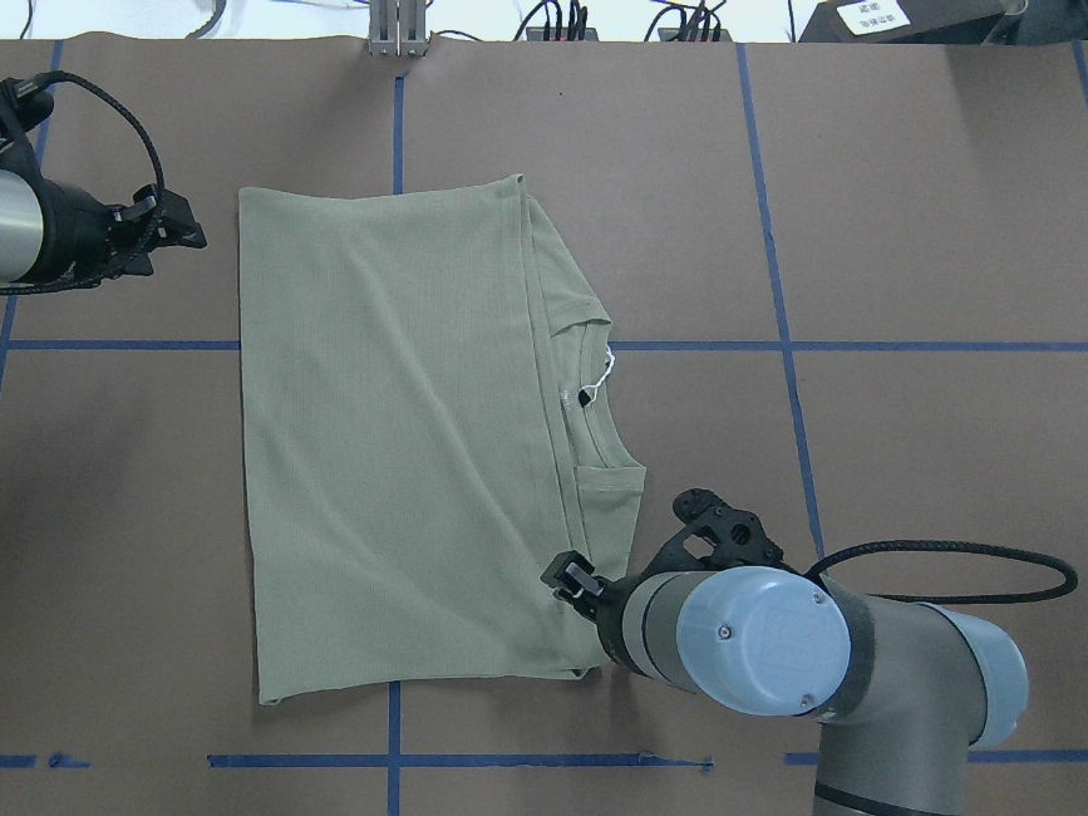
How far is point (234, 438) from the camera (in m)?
0.861
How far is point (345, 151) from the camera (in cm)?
98.3
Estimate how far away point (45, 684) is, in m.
0.773
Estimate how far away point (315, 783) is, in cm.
74.7
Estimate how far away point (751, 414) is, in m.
0.877
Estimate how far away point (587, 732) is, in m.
0.766
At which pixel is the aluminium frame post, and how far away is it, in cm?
(395, 28), 99.1 cm
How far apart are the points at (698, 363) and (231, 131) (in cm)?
57.2
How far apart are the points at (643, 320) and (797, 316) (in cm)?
16.2
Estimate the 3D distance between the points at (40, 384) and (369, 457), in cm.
34.2
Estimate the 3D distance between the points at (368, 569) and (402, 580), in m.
0.032
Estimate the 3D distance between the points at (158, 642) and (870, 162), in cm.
91.1
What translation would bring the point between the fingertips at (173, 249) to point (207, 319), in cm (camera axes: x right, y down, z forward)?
-0.2, 4.2, 13.4
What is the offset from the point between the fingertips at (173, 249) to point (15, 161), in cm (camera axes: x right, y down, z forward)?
-7.1, -2.9, -14.7
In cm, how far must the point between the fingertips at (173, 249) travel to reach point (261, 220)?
18.1
